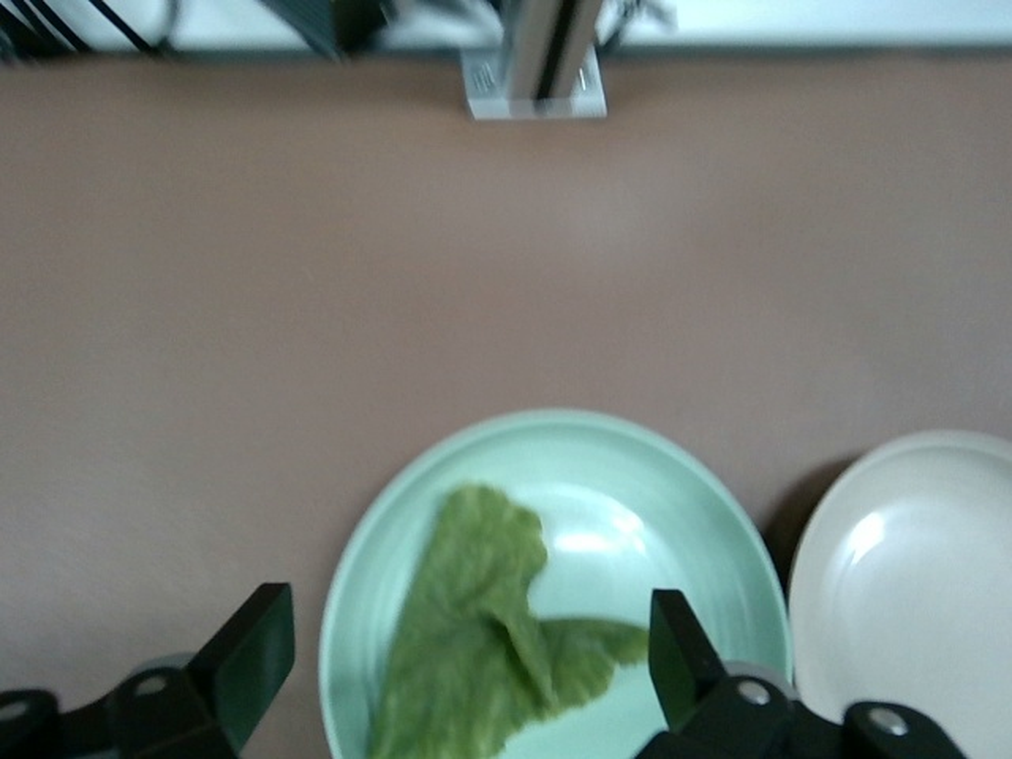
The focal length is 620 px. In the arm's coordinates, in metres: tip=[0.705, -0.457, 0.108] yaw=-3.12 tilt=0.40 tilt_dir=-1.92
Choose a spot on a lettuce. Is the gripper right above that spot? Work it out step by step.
Lettuce: at (475, 649)
Going straight down, the gripper lands at: (453, 599)
Offset right in the image ≈ 0.010 m
Offset up in the image ≈ -0.020 m
Image right, in the arm's axes = (cos(yaw), sin(yaw)) = (cos(-3.12), sin(-3.12)) = (-1.000, -0.022)
Image up, in the arm's axes = (-sin(yaw), cos(yaw)) = (0.022, -1.000)
Move = offset right · image right + offset up · image up = 0.010 · (-1.000, -0.022) + (-0.020) · (0.022, -1.000) = (-0.010, 0.020) m
Target = tip + move = (0.705, -0.457) + (-0.010, 0.020) = (0.695, -0.437) m
Length of the move = √((-0.010)² + 0.020²) = 0.022 m
Lined up (within 0.02 m)? 0.022 ≥ 0.02, so no
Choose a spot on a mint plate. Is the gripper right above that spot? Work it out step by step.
Mint plate: at (664, 506)
Going straight down, the gripper lands at: (453, 599)
Offset right in the image ≈ 0.096 m
Offset up in the image ≈ 0.038 m
Image right, in the arm's axes = (cos(yaw), sin(yaw)) = (cos(-3.12), sin(-3.12)) = (-1.000, -0.022)
Image up, in the arm's axes = (-sin(yaw), cos(yaw)) = (0.022, -1.000)
Move = offset right · image right + offset up · image up = 0.096 · (-1.000, -0.022) + 0.038 · (0.022, -1.000) = (-0.095, -0.040) m
Target = tip + move = (0.705, -0.457) + (-0.095, -0.040) = (0.610, -0.497) m
Length of the move = √((-0.095)² + (-0.040)²) = 0.103 m
Lined up (within 0.02 m)? 0.103 ≥ 0.02, so no
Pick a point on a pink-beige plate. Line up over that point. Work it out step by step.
Pink-beige plate: at (917, 585)
Going straight down, the gripper lands at: (453, 599)
Offset right in the image ≈ 0.226 m
Offset up in the image ≈ 0.000 m
Image right, in the arm's axes = (cos(yaw), sin(yaw)) = (cos(-3.12), sin(-3.12)) = (-1.000, -0.022)
Image up, in the arm's axes = (-sin(yaw), cos(yaw)) = (0.022, -1.000)
Move = offset right · image right + offset up · image up = 0.226 · (-1.000, -0.022) + 0.000 · (0.022, -1.000) = (-0.226, -0.005) m
Target = tip + move = (0.705, -0.457) + (-0.226, -0.005) = (0.479, -0.462) m
Length of the move = √((-0.226)² + (-0.005)²) = 0.226 m
Already lined up (within 0.02 m)? 0.226 ≥ 0.02, so no
